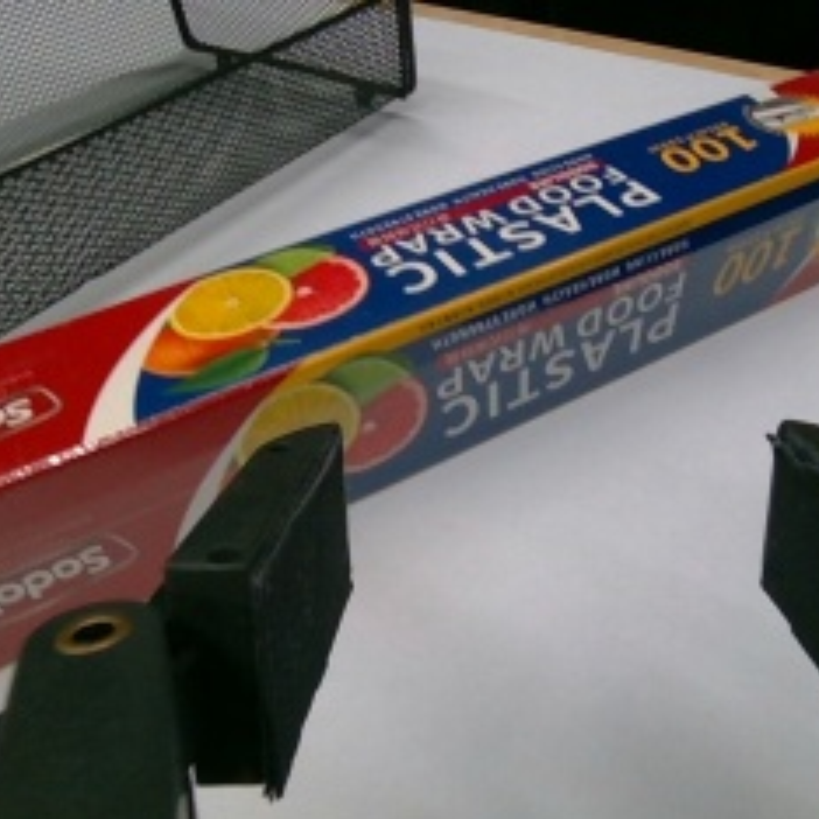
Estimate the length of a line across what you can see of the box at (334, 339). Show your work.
Actual size ≈ 7.1 cm
Edges: (301, 243), (384, 485)
Size in the image = √((384 - 301)² + (485 - 243)²) = 256 px
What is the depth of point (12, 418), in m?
0.167
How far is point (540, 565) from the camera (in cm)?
20.1
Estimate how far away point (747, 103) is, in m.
0.268
